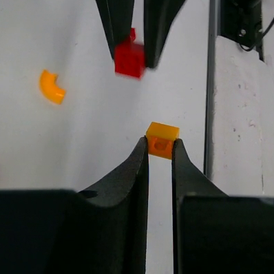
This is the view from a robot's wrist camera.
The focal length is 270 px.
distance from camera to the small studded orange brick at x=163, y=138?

139 mm

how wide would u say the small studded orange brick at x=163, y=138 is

15 mm

